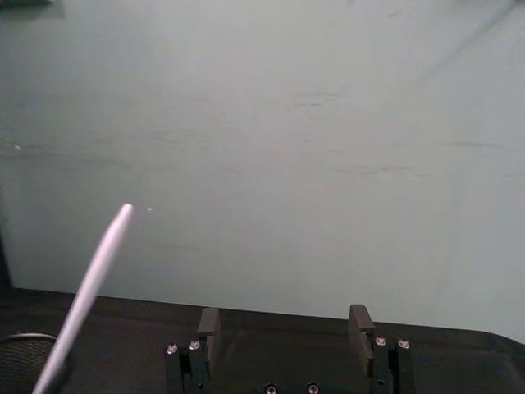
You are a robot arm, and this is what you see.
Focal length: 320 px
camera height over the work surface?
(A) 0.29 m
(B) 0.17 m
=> A
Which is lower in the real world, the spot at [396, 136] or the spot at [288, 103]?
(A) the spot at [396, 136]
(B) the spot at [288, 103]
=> A
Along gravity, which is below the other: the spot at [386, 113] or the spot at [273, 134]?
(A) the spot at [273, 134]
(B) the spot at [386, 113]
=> A
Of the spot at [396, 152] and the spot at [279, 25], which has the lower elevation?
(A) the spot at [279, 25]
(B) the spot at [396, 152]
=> B
